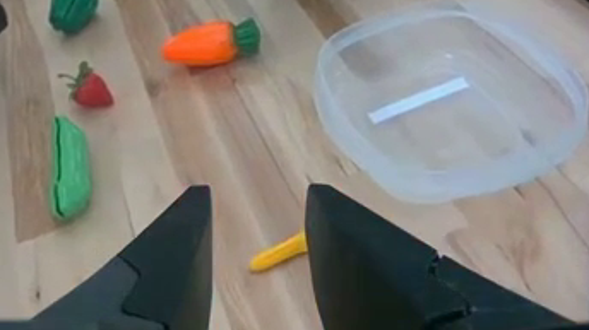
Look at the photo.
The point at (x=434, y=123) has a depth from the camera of 45.5 centimeters.
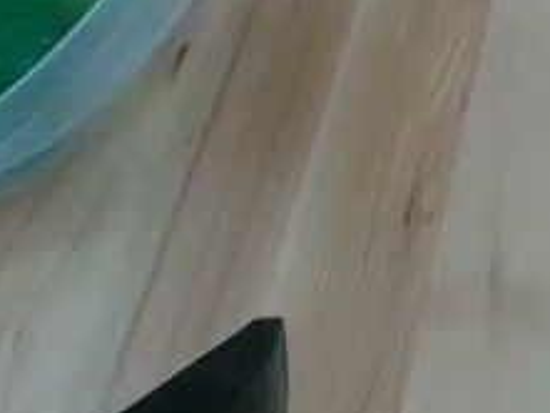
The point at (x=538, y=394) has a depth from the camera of 21.3 centimeters.
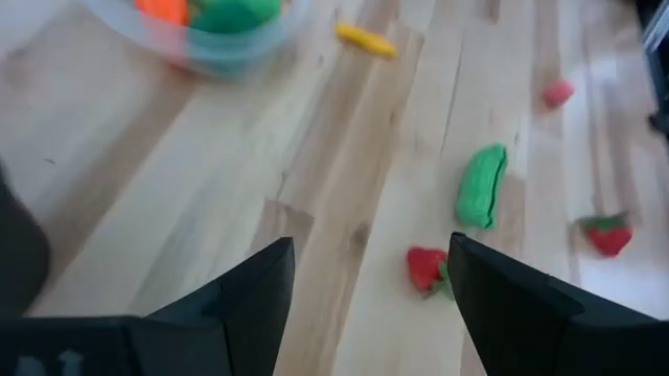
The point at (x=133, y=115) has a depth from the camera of 26.0 centimeters.
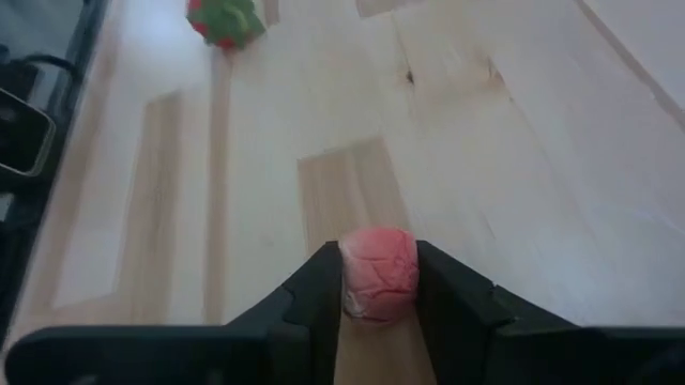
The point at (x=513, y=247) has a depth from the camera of 10.9 centimeters.
